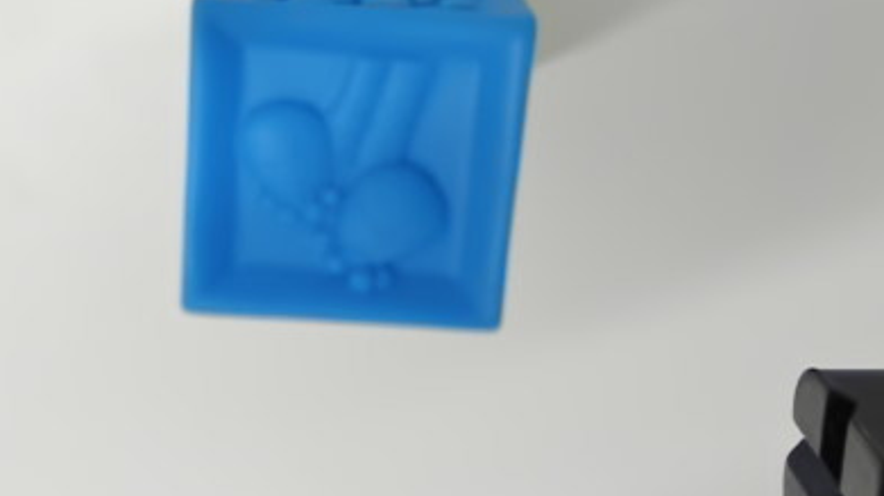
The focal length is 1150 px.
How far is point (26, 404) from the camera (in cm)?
31.6
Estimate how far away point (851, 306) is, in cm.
30.4
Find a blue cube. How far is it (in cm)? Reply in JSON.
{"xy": [359, 75], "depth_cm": 18.1}
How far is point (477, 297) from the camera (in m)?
0.190
